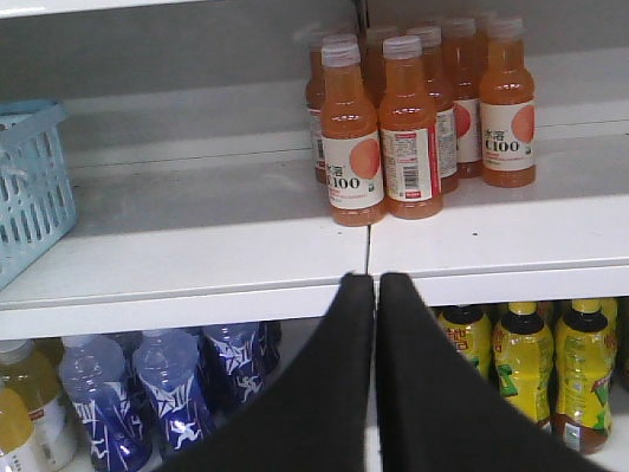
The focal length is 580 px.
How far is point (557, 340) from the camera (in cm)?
66.5
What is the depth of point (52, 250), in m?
0.666
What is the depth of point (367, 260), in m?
0.585
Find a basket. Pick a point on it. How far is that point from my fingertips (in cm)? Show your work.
Where the fingertips would meet: pixel (378, 316), depth: about 12.0 cm
Basket: pixel (37, 206), depth: about 64.3 cm
Forward = object depth - fingertip depth = 64.3 - 12.0 = 52.3 cm
Right of the fingertips: about -37.2 cm
Down from the fingertips: about 0.9 cm
Total distance = sqrt(forward^2 + right^2 + down^2) = sqrt(52.3^2 + (-37.2)^2 + 0.9^2) = 64.2 cm
